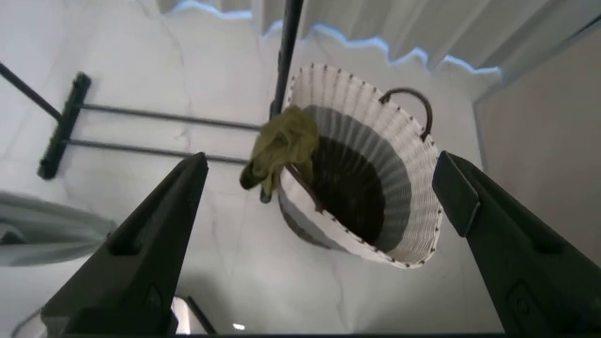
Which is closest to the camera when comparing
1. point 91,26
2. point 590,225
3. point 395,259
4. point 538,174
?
point 395,259

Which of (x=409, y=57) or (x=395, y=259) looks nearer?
(x=395, y=259)

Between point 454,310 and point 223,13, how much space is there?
1.482 meters

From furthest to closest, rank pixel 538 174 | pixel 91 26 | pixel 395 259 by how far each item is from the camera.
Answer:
pixel 91 26 > pixel 538 174 > pixel 395 259

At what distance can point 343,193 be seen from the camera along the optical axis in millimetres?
1019

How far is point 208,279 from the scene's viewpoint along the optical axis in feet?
3.170

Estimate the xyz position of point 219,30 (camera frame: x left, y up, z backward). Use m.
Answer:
(0.338, 0.594, -1.299)

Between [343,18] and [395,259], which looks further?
[343,18]

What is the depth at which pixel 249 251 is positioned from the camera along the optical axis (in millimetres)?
1012

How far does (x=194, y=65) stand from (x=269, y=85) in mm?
311

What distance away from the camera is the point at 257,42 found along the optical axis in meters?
1.306

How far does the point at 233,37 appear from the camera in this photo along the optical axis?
1.297 m

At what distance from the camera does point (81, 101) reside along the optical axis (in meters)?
1.095

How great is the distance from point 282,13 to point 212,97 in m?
0.463

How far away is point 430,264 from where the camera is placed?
108.1 centimetres

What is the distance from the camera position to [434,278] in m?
1.065

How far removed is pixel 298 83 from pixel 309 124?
16.3 centimetres

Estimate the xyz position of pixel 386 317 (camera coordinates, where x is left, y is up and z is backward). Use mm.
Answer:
(-293, -495, -999)

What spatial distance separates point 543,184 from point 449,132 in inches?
15.44

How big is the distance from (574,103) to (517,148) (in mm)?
223

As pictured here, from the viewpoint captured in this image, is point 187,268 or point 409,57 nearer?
point 187,268

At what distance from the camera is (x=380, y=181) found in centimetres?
96.1

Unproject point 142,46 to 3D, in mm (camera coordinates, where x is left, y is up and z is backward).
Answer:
(630, 495, -1219)
